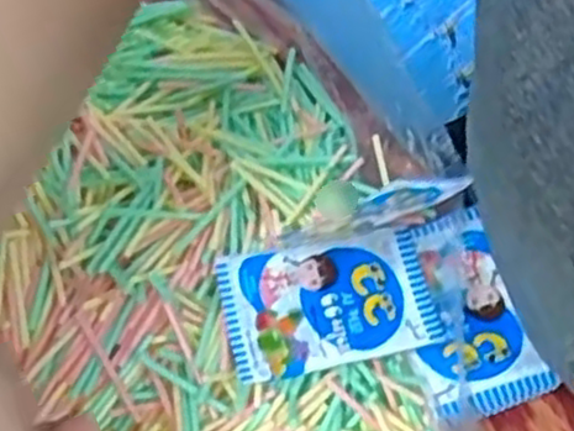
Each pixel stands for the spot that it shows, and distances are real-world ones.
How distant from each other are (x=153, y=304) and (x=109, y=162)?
0.285 feet

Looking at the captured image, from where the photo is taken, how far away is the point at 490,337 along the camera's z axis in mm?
432

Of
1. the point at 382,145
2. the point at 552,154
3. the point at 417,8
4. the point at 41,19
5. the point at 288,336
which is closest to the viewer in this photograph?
the point at 552,154

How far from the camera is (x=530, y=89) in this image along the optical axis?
0.855ft

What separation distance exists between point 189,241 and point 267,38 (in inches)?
6.72

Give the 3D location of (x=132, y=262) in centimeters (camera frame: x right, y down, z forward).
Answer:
(-8.0, 2.4, 44.3)

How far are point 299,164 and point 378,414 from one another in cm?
14.5

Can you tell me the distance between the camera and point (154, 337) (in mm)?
435

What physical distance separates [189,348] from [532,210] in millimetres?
209

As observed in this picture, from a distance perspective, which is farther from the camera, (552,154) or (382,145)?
(382,145)

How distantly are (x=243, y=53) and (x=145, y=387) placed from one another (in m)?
0.21

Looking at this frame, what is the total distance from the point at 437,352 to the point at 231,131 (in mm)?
169

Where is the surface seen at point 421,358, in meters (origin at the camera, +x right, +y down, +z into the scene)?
(0.069, 0.073, 0.429)

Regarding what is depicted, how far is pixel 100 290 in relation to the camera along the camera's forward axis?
17.36 inches

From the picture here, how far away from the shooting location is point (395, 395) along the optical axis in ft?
1.38

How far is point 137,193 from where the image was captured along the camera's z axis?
0.46m

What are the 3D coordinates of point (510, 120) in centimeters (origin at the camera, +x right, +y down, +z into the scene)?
(7.3, -3.1, 26.9)

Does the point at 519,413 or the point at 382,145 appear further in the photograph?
the point at 382,145

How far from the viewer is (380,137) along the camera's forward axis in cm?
49.4

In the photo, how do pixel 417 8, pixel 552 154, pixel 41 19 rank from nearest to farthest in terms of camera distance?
1. pixel 552 154
2. pixel 41 19
3. pixel 417 8

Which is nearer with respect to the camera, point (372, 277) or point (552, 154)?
point (552, 154)

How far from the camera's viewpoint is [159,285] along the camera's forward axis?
43.5cm

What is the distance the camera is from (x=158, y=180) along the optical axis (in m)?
0.47
